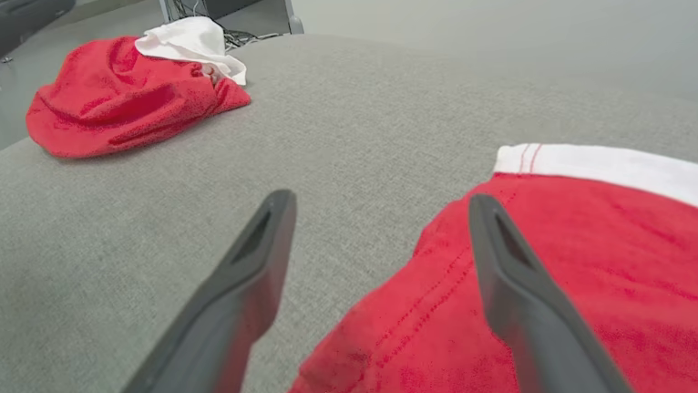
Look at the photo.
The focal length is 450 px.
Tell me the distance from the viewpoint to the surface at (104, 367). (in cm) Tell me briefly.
Its depth is about 21.0 cm.
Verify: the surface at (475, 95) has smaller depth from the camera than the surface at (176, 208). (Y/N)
N
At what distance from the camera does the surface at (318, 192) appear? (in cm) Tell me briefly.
About 26.8 cm from the camera.
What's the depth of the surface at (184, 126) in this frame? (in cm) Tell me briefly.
It's about 37.0 cm away.
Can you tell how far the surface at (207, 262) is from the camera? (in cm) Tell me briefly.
About 24.3 cm.
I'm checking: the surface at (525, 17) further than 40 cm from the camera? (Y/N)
Y
